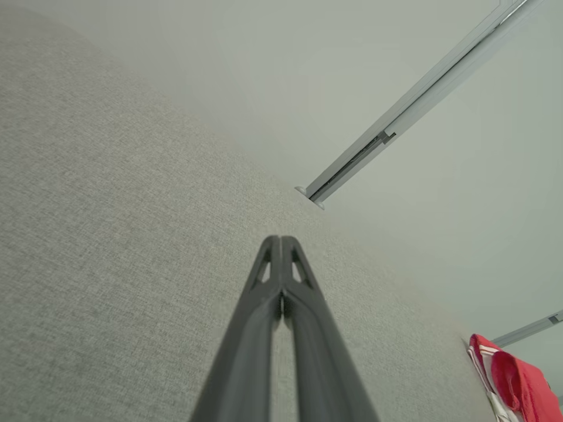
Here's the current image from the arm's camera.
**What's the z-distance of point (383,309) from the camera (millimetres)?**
375 mm

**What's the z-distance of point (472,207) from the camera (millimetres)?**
813 mm

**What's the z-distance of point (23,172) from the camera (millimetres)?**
182 mm

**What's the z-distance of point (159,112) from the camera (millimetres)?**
341 mm

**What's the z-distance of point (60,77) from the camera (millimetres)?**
269 mm

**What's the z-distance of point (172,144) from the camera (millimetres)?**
309 mm

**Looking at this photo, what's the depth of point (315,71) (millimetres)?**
658 mm

